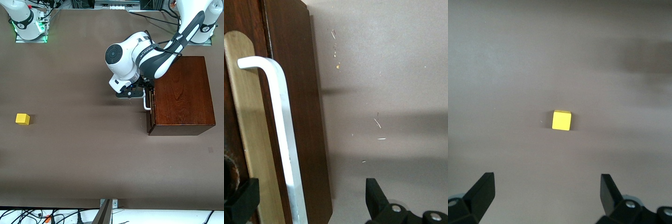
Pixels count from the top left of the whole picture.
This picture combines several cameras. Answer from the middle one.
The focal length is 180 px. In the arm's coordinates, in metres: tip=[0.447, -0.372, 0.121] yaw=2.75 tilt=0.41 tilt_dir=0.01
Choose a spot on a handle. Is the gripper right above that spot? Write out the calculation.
Handle: at (283, 136)
Spot straight below the gripper: (312, 182)
Error right in the picture ≈ -0.008 m
Error up in the picture ≈ 0.053 m
Picture right, in the arm's axes = (cos(yaw), sin(yaw)) = (cos(2.75), sin(2.75)) = (-0.924, 0.382)
Picture up, in the arm's axes = (-sin(yaw), cos(yaw)) = (-0.382, -0.924)
Move = error right * picture right + error up * picture up = -0.008 * (-0.924, 0.382) + 0.053 * (-0.382, -0.924) = (-0.013, -0.052) m
Goal = tip + move = (0.447, -0.372) + (-0.013, -0.052) = (0.434, -0.424) m
Length of the move = sqrt((-0.013)^2 + (-0.052)^2) = 0.054 m
Lined up (within 0.02 m)? 0.054 >= 0.02, so no
